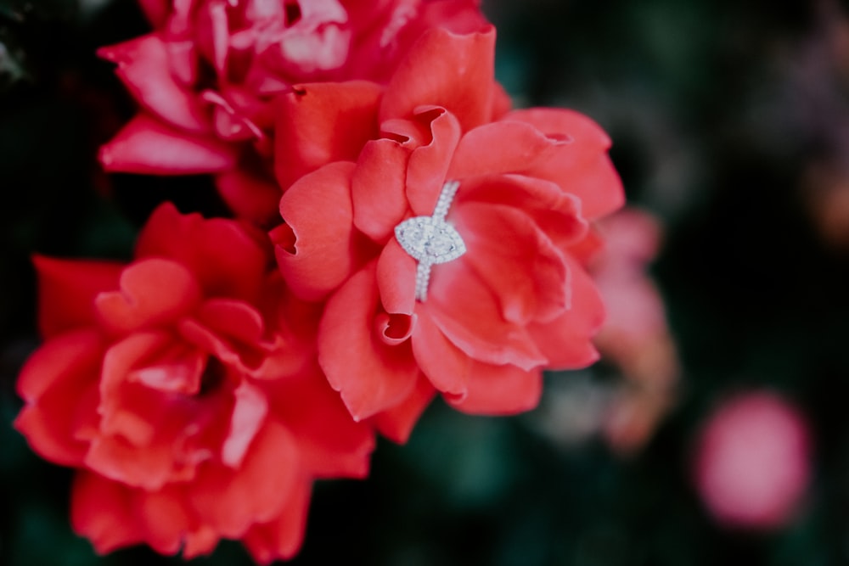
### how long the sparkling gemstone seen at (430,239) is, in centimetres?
1.2 cm

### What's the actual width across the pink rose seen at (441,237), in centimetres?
5.9 cm

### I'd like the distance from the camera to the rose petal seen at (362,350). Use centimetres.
18.7 cm

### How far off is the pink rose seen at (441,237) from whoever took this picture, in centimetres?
18.9 cm

